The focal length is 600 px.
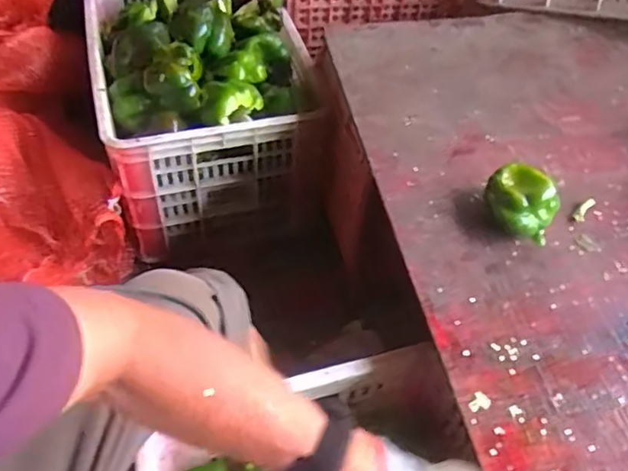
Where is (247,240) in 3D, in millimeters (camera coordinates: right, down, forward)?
(-121, 8, 1093)

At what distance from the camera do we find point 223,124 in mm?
941

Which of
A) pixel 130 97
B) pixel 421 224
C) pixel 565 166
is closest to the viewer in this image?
pixel 421 224

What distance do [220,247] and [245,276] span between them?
0.075 m

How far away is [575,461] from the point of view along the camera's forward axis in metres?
0.537

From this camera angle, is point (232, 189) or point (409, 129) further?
point (232, 189)

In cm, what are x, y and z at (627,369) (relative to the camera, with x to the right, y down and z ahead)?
(30.7, 13.1, 59.9)

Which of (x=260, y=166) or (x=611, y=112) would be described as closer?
(x=611, y=112)

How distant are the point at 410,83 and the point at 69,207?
1.949 feet

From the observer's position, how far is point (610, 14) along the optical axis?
0.996 m

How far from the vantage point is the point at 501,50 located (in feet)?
3.164

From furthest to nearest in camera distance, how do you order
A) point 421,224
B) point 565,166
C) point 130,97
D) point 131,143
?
1. point 130,97
2. point 131,143
3. point 565,166
4. point 421,224

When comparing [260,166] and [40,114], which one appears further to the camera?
[40,114]

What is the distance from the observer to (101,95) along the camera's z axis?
3.261 ft

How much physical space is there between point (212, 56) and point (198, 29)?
0.084 meters

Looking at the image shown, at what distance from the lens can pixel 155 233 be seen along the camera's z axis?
3.479 ft

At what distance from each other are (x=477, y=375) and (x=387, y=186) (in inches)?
10.40

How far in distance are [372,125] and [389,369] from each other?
348mm

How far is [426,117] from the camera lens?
0.853 m

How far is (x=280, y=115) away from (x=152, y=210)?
27.6cm

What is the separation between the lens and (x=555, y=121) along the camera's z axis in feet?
2.832

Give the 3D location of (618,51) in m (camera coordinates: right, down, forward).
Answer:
(0.514, -0.311, 1.018)

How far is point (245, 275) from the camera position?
44.37 inches
